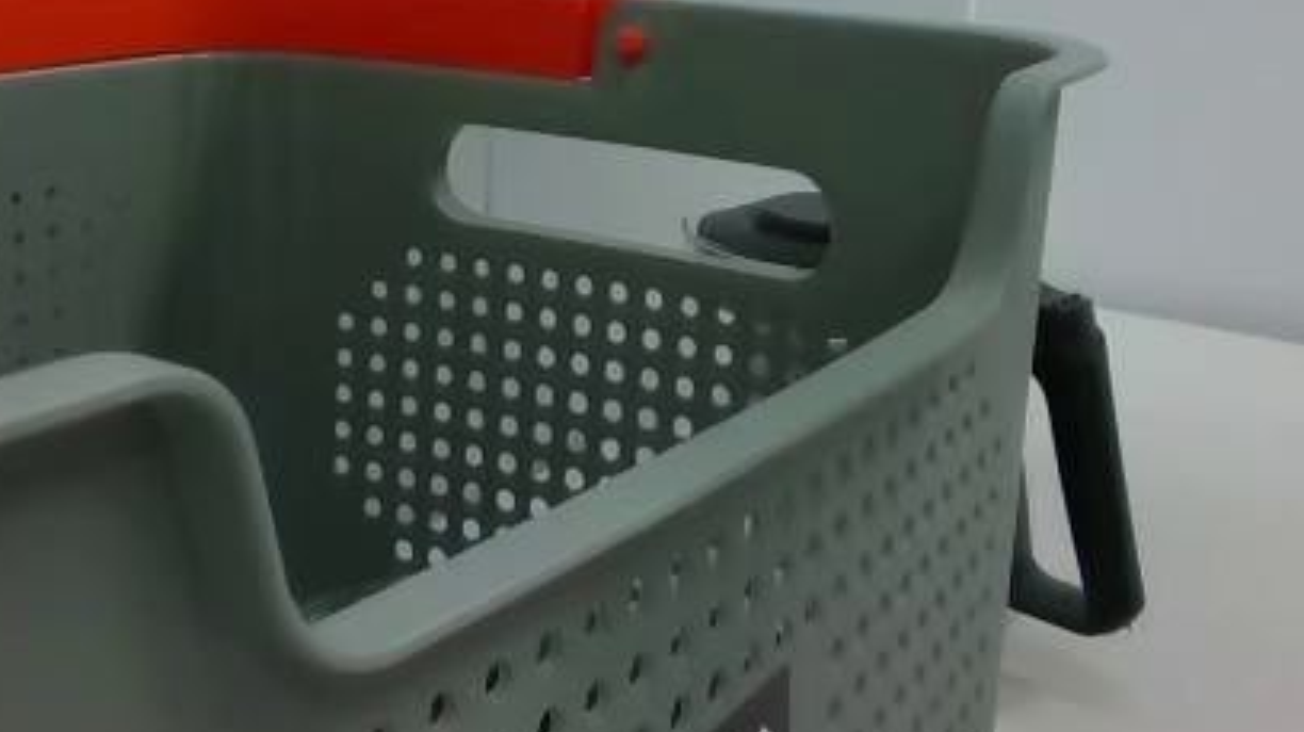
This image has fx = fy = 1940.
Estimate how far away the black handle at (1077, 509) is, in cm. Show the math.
Real size ~ 9.3 cm
Endpoints: (1077, 295), (1077, 631)
Size in the image = 631 - 295 = 336 px
Depth = focal length * real size / size in the image = 1940 * 9.3 / 336 = 53.7 cm
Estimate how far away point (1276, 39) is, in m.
0.885
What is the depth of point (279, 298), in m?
0.524
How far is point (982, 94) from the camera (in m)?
0.414
